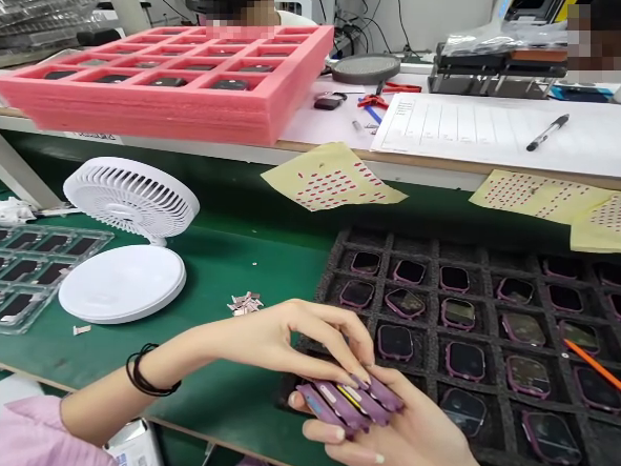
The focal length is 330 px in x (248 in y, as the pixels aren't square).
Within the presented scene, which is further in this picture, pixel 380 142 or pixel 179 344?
pixel 380 142

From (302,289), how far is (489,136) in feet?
1.183

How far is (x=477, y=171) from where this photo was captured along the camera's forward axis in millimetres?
348

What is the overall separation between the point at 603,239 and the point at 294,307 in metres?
0.375

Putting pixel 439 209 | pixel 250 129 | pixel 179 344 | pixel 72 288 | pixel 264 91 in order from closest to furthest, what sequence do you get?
pixel 179 344 → pixel 264 91 → pixel 250 129 → pixel 72 288 → pixel 439 209

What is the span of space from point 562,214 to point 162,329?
0.511m

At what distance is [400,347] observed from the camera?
390mm

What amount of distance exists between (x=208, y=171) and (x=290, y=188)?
65.5 centimetres

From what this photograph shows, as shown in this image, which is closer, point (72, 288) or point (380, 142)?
point (380, 142)

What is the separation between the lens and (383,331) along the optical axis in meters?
0.407

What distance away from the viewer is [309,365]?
240 mm

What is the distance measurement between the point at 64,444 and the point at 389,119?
0.498 meters

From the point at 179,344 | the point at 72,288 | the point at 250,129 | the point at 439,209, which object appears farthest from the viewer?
the point at 439,209

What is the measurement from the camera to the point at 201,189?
3.523 feet

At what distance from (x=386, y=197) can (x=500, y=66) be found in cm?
29.2

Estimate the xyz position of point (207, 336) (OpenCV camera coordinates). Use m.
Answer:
(-0.080, 0.104, 0.257)

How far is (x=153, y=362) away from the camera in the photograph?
258mm

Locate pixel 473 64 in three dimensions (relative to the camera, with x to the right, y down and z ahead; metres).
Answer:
(0.226, -0.310, 0.463)

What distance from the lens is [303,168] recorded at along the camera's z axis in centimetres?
41.1

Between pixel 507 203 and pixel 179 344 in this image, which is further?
pixel 507 203

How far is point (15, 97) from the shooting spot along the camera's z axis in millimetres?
354

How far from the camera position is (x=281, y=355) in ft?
0.801

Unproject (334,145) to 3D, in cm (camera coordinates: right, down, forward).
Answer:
(2.6, -12.7, 36.3)
